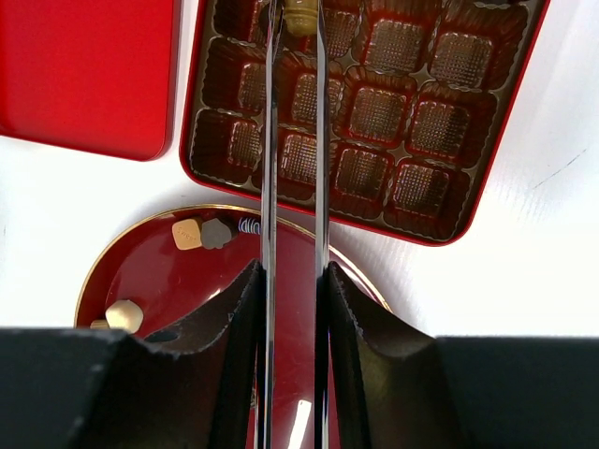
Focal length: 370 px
Prompt: Check which of pixel (282, 346) and pixel (440, 260) is farther from the camera.
A: pixel (440, 260)
B: pixel (282, 346)
Response: B: pixel (282, 346)

Prompt: What's the distance between pixel (284, 434) and pixel (572, 64)?
A: 353mm
B: 178mm
Response: A: 353mm

Prompt: How far is pixel (284, 434) from me, looking through this camera?
A: 592mm
B: 325mm
Response: B: 325mm

Prompt: Could you work out the distance between pixel (440, 260) and pixel (282, 346)?
A: 145mm
B: 97mm
Response: A: 145mm

Prompt: I'm trying to figure out if pixel (506, 313) or pixel (572, 64) is closer to the camera. Which?
A: pixel (506, 313)
B: pixel (572, 64)
Response: B: pixel (572, 64)

Prompt: Let me know the depth of pixel (341, 123).
A: 439mm
B: 256mm
Response: B: 256mm

Prompt: what is distance of pixel (302, 233) to the camera
A: 946mm
B: 270mm
C: 623mm
D: 410mm
Response: B: 270mm

